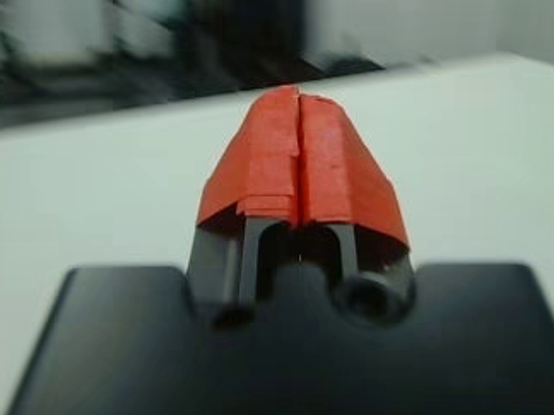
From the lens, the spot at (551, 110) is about 69.9 centimetres away.
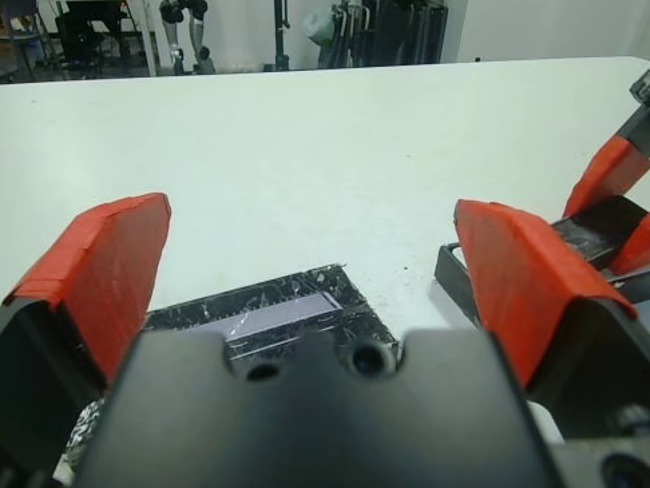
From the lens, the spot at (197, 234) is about 25.7 centimetres away.
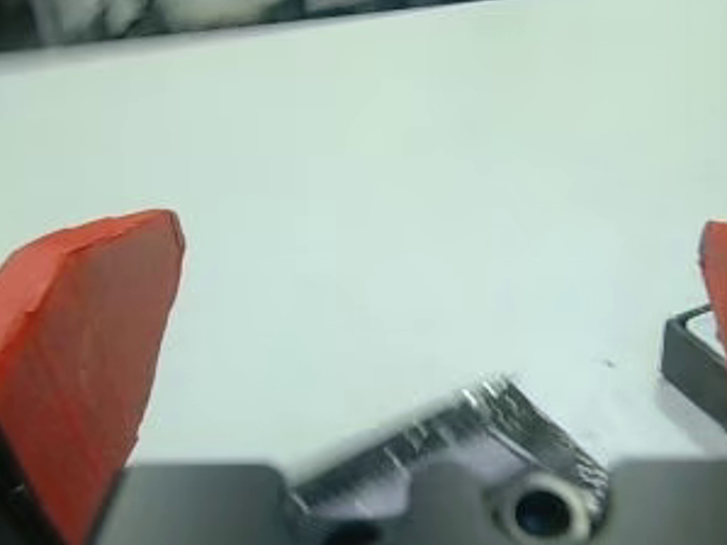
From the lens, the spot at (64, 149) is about 44.5 centimetres away.
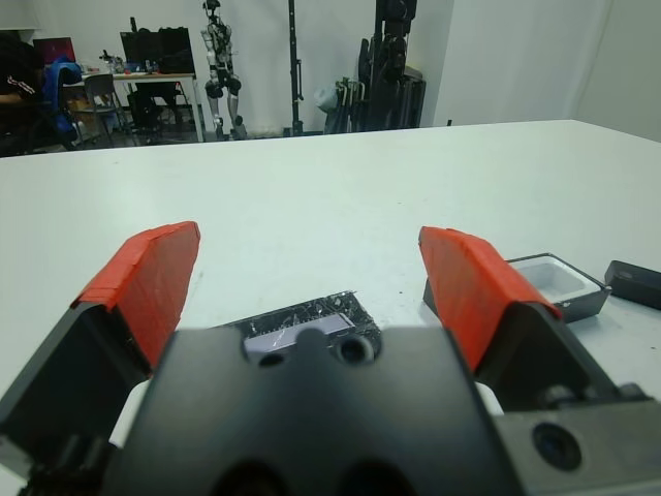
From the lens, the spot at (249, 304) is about 22.8 centimetres away.
